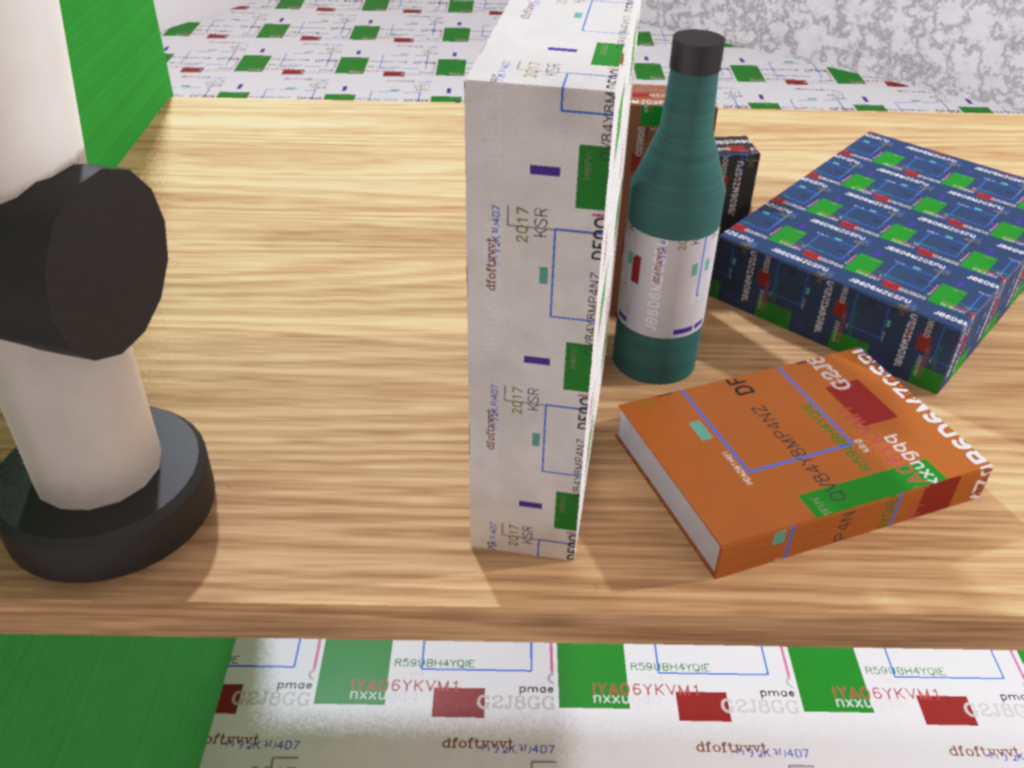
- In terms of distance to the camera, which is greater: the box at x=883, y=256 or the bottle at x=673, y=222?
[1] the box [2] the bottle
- [1]
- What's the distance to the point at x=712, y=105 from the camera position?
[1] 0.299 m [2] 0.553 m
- [2]
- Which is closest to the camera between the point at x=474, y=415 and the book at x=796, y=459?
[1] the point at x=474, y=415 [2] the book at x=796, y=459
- [1]
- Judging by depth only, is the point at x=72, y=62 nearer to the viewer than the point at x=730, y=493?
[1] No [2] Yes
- [1]
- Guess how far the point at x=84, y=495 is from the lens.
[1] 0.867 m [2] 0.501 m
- [2]
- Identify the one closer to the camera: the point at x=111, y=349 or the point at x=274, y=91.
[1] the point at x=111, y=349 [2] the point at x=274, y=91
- [1]
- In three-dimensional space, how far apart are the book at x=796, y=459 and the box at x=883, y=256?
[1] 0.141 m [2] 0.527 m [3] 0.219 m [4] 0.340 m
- [3]
